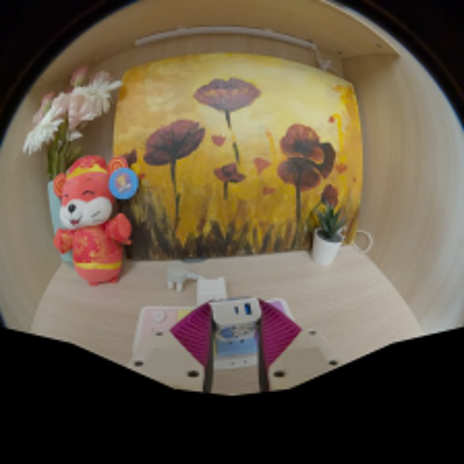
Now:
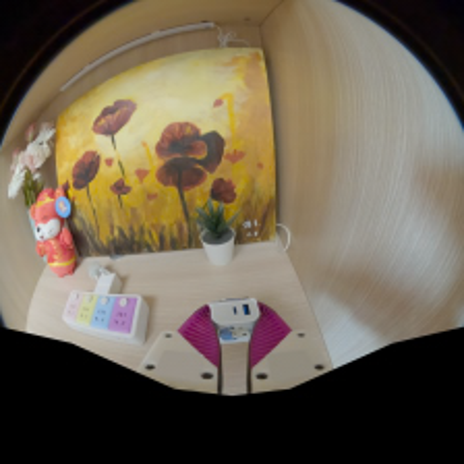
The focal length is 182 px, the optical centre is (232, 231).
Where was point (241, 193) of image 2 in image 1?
[341, 200]
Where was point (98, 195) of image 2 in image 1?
[190, 178]
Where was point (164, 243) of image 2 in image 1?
[268, 244]
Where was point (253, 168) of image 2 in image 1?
[350, 181]
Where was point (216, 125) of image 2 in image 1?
[330, 138]
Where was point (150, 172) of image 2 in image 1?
[271, 165]
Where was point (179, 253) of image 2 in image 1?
[281, 255]
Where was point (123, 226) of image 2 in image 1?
[220, 222]
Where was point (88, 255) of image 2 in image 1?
[144, 258]
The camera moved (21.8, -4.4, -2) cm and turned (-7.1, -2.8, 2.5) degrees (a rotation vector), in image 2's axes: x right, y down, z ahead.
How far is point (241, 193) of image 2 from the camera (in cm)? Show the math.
Same point in image 1: (341, 200)
Lens distortion: too large to triangulate
Estimated depth ≈ 31.7 cm
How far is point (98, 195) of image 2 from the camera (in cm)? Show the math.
Same point in image 1: (190, 178)
Lens distortion: too large to triangulate
Estimated depth ≈ 29.1 cm
